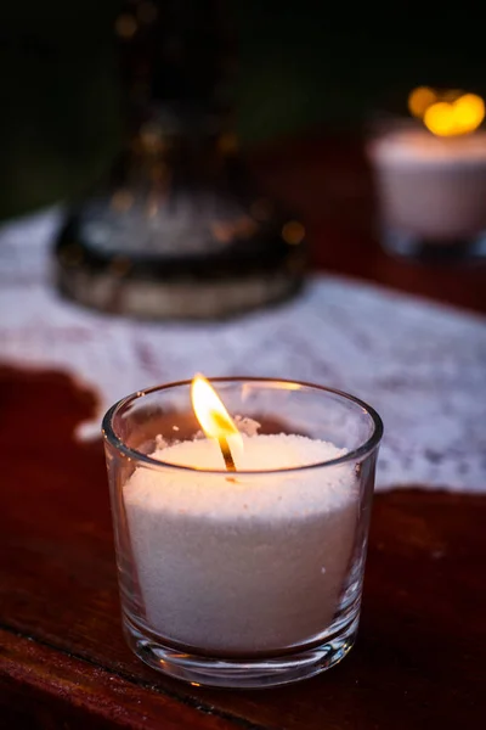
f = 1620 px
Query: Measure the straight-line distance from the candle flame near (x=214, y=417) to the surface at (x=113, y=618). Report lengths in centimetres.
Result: 6.8 centimetres
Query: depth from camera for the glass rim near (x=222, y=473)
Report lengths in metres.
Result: 0.401 metres
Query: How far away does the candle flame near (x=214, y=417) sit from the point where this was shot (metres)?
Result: 0.437 metres
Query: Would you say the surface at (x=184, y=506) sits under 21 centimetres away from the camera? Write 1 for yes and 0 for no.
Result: 0
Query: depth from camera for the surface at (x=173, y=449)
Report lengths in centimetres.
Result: 44.9 centimetres
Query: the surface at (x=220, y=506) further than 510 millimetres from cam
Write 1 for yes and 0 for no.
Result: 0
